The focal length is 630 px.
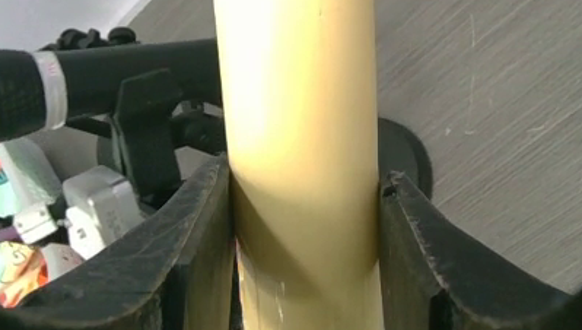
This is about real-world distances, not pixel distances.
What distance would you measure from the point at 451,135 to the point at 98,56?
26.5 cm

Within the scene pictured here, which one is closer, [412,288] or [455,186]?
[412,288]

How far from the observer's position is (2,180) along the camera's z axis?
2.417 feet

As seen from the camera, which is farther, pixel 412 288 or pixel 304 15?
pixel 304 15

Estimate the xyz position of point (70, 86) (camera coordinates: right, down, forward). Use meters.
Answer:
(-0.105, -0.038, 0.305)

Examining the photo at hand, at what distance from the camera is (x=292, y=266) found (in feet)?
0.421

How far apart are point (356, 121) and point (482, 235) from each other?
1.138ft

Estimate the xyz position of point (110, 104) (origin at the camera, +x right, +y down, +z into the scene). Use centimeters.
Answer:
(-9.1, -3.1, 32.3)

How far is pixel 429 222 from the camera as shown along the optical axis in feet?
0.342

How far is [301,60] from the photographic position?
0.365 feet

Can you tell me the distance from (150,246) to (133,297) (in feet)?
0.069

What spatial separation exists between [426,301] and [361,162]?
0.050 metres

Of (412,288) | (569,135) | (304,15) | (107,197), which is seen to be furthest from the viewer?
(569,135)

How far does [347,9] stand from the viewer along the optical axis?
110 millimetres

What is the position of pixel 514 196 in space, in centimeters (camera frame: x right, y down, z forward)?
(15.4, 2.1, 43.0)

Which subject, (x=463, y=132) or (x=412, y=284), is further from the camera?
(x=463, y=132)

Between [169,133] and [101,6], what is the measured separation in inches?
20.02

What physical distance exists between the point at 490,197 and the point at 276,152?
13.85 inches

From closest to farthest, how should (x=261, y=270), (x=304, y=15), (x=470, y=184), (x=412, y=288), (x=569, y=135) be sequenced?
(x=412, y=288) → (x=304, y=15) → (x=261, y=270) → (x=569, y=135) → (x=470, y=184)

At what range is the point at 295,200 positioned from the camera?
0.122 m

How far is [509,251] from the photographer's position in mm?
425

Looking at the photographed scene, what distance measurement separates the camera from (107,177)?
33.9 centimetres

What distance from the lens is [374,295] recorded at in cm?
13.8
